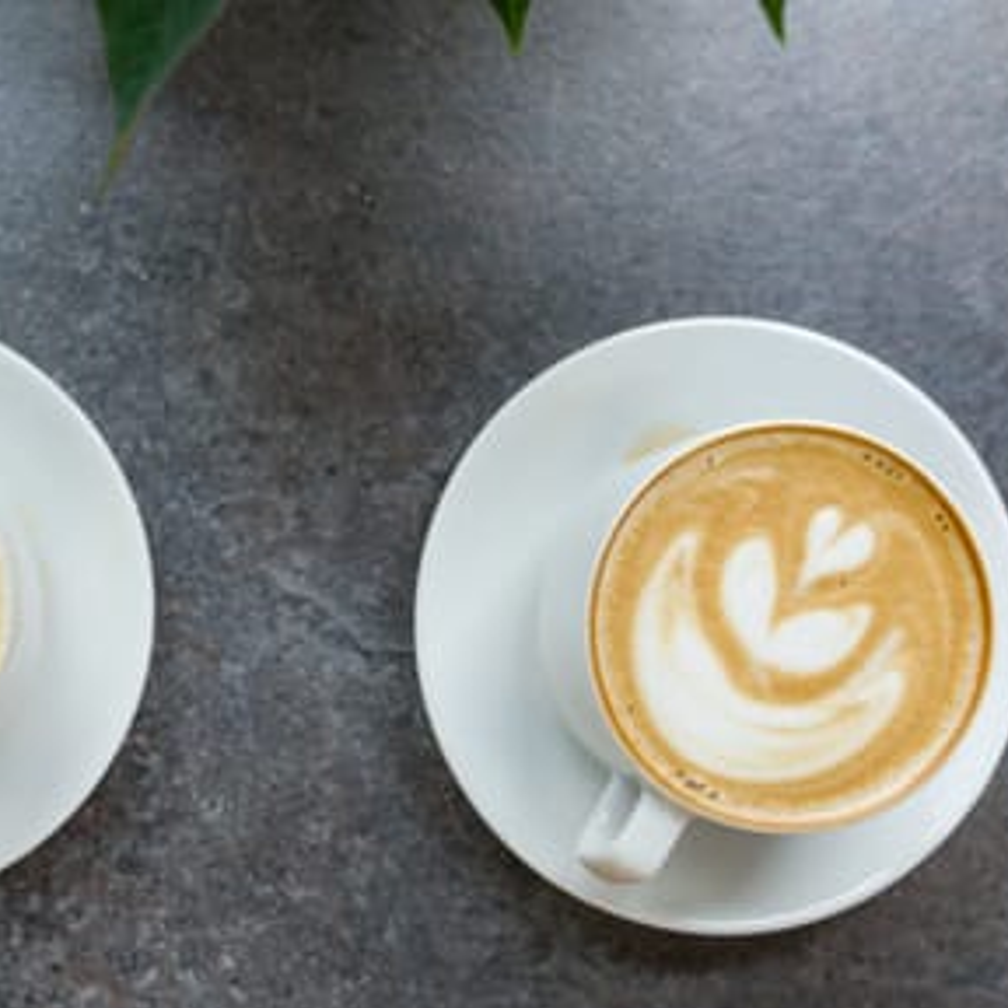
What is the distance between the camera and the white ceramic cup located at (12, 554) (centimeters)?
55.4 cm
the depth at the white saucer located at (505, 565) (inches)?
23.2 in
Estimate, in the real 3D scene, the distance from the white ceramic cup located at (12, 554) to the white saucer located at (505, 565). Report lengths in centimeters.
12.4 cm
